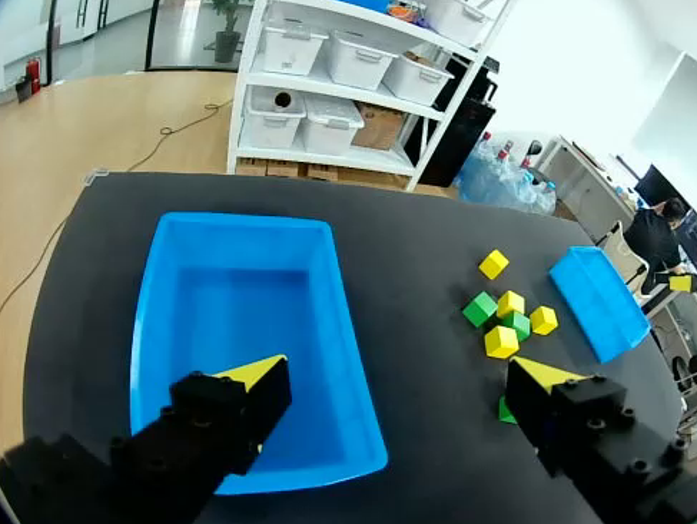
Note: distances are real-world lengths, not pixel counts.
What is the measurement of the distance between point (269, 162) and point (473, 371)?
61.21 inches

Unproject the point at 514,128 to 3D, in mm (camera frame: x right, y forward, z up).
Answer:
(1395, 2123, 1165)

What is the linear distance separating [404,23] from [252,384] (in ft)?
4.900

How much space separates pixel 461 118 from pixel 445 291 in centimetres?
161.1

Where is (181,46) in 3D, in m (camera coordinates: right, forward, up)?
(-1.768, 2.056, 2.039)

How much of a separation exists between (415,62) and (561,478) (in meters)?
1.672

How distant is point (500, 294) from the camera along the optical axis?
0.412 meters

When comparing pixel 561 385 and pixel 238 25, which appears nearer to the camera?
pixel 561 385

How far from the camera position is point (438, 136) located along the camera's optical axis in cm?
157.8

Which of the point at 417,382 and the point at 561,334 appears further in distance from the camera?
the point at 561,334

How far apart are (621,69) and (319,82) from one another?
9.712 ft

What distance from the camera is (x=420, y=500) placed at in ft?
0.671

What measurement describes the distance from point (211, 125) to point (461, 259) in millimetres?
1898

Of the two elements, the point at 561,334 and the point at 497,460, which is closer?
the point at 497,460

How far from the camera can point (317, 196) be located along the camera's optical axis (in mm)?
431

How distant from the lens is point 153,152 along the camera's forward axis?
1403mm

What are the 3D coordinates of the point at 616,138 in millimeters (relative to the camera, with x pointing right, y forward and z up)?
(2953, 2167, 1410)

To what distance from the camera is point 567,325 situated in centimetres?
41.3

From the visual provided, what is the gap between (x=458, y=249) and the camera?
1.485 ft

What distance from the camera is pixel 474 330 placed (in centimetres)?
35.5

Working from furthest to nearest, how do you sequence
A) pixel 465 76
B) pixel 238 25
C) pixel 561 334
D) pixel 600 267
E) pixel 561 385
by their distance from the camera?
pixel 238 25
pixel 465 76
pixel 600 267
pixel 561 334
pixel 561 385

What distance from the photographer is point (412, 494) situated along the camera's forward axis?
208 mm

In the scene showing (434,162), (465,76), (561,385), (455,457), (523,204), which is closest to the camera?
(561,385)
